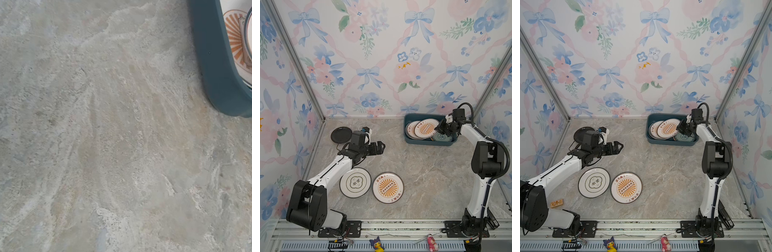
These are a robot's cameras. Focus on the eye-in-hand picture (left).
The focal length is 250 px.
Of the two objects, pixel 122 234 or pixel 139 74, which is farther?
pixel 139 74

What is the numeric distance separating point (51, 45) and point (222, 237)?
0.277 m

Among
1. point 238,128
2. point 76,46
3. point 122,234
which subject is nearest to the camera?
point 122,234

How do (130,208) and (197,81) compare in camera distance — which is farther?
(197,81)

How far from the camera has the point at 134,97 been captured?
0.293m

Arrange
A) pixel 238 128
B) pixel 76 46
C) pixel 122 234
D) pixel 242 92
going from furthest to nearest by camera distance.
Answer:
pixel 238 128 → pixel 76 46 → pixel 242 92 → pixel 122 234

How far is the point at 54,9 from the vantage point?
29.5 cm

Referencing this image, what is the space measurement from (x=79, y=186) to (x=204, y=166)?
15.1 centimetres

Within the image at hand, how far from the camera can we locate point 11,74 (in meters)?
0.255

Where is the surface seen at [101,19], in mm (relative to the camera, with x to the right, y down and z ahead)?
(-27, -119, 313)

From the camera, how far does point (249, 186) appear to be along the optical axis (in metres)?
0.309

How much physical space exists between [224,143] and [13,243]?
0.844ft

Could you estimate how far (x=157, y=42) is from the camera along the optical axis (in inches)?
13.11

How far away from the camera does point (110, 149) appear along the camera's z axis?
262 mm

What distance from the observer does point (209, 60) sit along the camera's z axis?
31.1cm

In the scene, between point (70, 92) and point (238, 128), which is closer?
point (70, 92)

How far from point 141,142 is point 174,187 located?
6.0 centimetres

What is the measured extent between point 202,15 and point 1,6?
231 millimetres

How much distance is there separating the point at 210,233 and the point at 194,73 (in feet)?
0.655

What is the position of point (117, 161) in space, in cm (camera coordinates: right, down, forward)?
(-0.7, 3.6, 26.0)

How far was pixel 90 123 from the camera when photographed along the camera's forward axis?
265 millimetres

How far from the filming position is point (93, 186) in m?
0.244

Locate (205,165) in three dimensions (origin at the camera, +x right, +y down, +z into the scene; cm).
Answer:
(10.0, 4.7, 29.6)
